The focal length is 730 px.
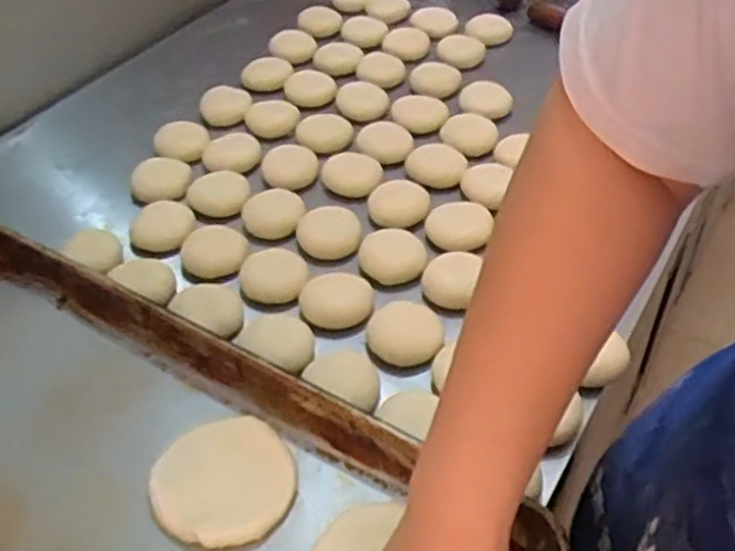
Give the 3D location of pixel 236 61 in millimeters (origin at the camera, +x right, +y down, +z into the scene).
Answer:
(-209, -343, 1166)

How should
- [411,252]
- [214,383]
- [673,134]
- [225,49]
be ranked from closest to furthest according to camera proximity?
[673,134]
[214,383]
[411,252]
[225,49]

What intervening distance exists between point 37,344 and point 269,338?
8.08 inches

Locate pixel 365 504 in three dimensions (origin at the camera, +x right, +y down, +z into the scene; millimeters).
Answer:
(-1, 157, 506)

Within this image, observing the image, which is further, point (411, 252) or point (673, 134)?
point (411, 252)

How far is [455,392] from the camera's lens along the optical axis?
0.361 metres

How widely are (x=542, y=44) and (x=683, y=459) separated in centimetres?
72.7

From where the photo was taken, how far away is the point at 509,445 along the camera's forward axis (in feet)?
1.135

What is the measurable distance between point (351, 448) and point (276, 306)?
0.213 meters

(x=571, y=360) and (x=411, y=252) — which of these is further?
(x=411, y=252)

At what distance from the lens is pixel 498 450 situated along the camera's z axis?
345 mm

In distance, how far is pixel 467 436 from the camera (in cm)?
34.7

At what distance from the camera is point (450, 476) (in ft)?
1.144

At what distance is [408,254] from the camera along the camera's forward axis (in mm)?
723

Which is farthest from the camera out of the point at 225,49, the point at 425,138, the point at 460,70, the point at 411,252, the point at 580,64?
the point at 225,49

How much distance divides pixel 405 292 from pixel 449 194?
148mm

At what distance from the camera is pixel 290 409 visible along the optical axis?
0.551 meters

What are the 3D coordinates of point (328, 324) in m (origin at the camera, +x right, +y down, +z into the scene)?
(-0.036, 0.045, 0.685)

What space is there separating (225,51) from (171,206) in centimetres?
44.9

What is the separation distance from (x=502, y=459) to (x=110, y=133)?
2.507 feet

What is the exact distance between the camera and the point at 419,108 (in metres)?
0.893

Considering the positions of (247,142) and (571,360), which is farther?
(247,142)

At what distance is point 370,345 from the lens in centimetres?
66.0
